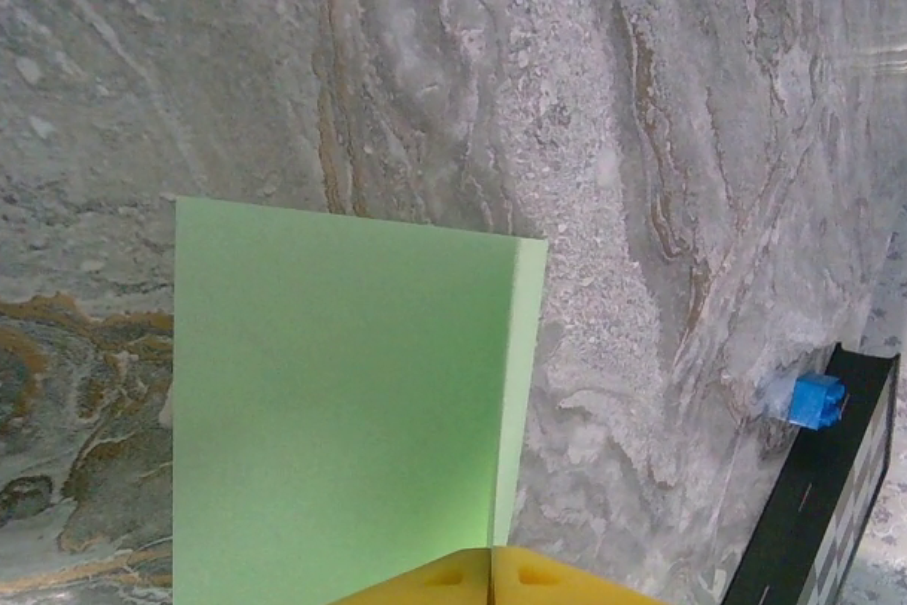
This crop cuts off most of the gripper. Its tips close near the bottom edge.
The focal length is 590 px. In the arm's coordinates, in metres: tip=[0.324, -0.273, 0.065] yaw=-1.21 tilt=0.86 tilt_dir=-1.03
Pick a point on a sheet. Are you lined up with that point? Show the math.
Sheet: pixel (323, 447)
Where the gripper would land if lowered vertically: (315, 477)
Offset right in the image ≈ -0.011 m
Offset up in the image ≈ 0.019 m
Image right, in the arm's axes = (cos(yaw), sin(yaw)) = (cos(-1.21), sin(-1.21)) = (0.353, -0.936)
Image up, in the arm's axes = (-sin(yaw), cos(yaw)) = (0.936, 0.353)
Move = offset right · image right + offset up · image up = -0.011 · (0.353, -0.936) + 0.019 · (0.936, 0.353) = (0.014, 0.017) m
Goal = tip + move = (0.324, -0.273) + (0.014, 0.017) = (0.338, -0.256) m
Distance to move = √(0.014² + 0.017²) = 0.022 m
Lined up (within 0.02 m)? 0.022 ≥ 0.02, so no
